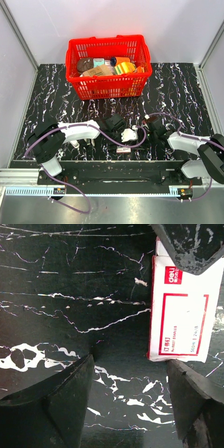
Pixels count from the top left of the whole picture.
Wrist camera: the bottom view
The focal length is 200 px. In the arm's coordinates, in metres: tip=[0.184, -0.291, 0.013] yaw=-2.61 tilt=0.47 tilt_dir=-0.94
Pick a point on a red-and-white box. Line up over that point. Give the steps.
Red-and-white box: at (186, 311)
Going straight down, the gripper lands at: (129, 357)
Offset right in the picture ≈ 0.035 m
Offset up in the picture ≈ 0.041 m
Picture right, in the arm's axes = (cos(yaw), sin(yaw)) = (cos(-2.61), sin(-2.61)) = (-0.862, -0.507)
Picture up, in the arm's axes = (-sin(yaw), cos(yaw)) = (0.507, -0.862)
Move = offset right × picture right + offset up × picture up = 0.035 × (-0.862, -0.507) + 0.041 × (0.507, -0.862) = (-0.009, -0.053) m
New position = tip + move = (0.184, -0.291) + (-0.009, -0.053) = (0.175, -0.344) m
Length of the move = √((-0.009)² + (-0.053)²) = 0.054 m
Lined up to begin with (within 0.02 m)? 0.054 ≥ 0.02, so no
